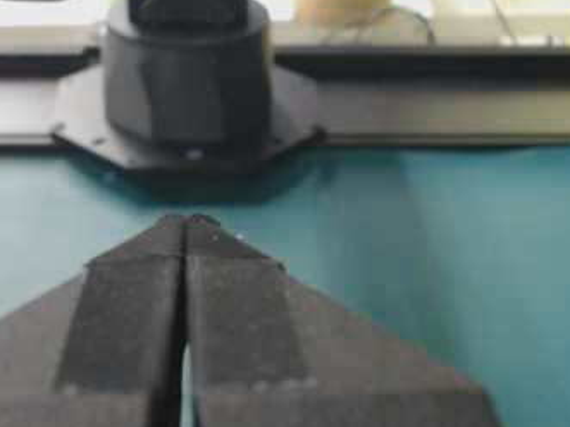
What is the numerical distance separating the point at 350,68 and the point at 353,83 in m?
0.01

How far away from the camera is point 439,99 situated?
808 mm

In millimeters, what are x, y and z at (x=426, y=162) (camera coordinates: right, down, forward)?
(90, -33, 727)

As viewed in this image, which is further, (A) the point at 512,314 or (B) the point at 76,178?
(B) the point at 76,178

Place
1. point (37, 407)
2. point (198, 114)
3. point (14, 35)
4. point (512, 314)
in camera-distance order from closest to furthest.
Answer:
point (37, 407) < point (512, 314) < point (198, 114) < point (14, 35)

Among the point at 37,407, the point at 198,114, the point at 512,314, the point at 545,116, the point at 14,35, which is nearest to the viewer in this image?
the point at 37,407

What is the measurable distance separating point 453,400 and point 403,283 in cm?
51.7

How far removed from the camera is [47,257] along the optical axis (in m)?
0.62

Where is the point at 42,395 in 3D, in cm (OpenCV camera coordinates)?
(-2.0, 1.5, 9.0)

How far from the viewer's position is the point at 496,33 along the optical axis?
1043 millimetres

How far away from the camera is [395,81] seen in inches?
32.86

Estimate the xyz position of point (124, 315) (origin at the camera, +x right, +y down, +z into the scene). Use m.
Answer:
(-0.016, 0.010, 0.111)

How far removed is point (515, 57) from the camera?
2.788 feet

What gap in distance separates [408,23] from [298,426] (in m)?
0.94

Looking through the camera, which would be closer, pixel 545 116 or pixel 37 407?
pixel 37 407

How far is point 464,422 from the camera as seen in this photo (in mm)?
85

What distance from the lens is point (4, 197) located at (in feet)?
2.21

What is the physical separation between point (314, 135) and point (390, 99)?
0.359 feet

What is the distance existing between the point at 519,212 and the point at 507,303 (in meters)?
0.10

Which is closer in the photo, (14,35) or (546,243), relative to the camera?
(546,243)

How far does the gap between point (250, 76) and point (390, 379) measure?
0.59m

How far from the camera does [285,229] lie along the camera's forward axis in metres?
0.65

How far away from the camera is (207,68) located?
655 millimetres
